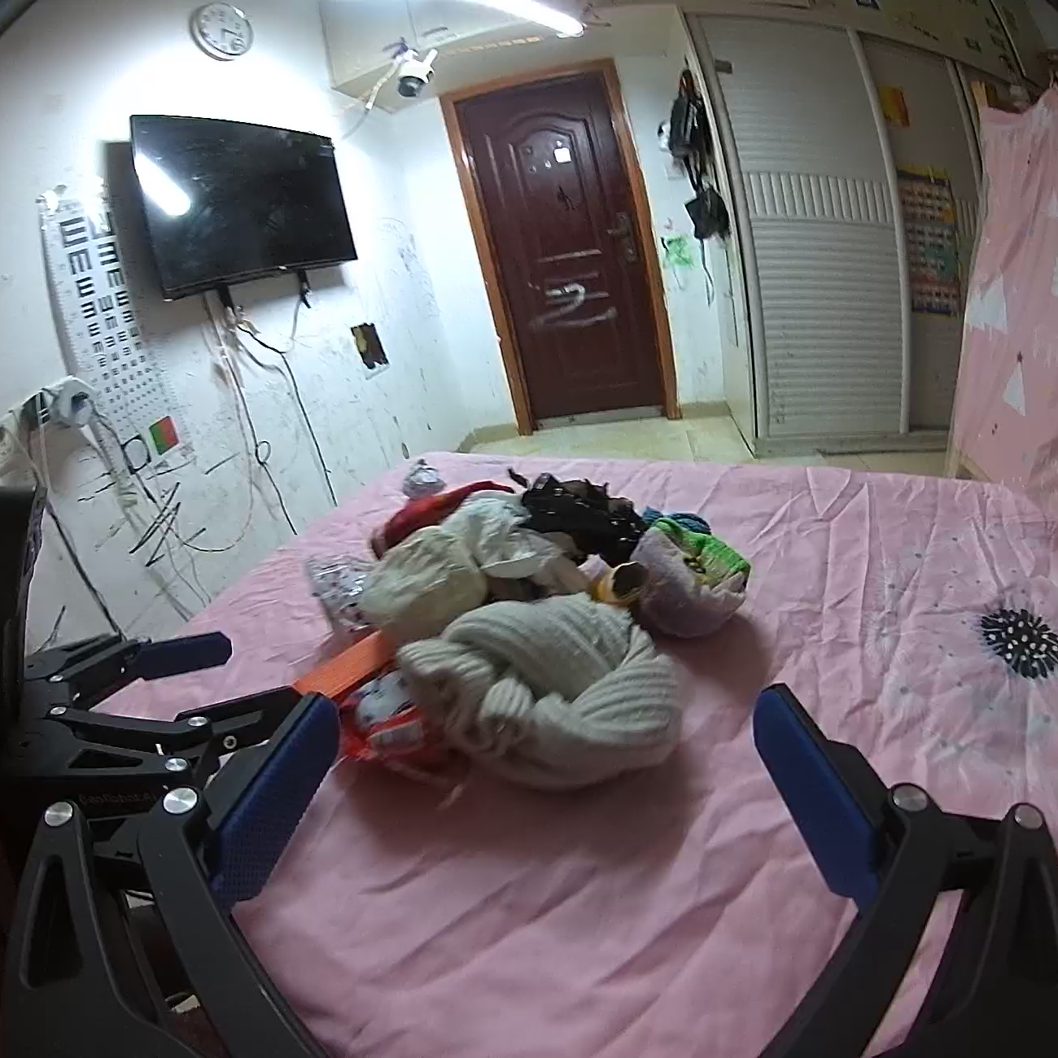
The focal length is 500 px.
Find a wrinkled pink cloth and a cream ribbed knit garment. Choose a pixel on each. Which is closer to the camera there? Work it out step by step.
Wrinkled pink cloth: pixel (659, 912), depth ≈ 11.8 cm
Cream ribbed knit garment: pixel (555, 692), depth ≈ 16.7 cm
Comparison: 11.8 < 16.7
Closer: wrinkled pink cloth
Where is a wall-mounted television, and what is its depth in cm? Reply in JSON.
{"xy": [238, 200], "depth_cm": 92.9}
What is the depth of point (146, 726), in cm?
11.7
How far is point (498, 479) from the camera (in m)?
0.41
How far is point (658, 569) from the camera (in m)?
0.21
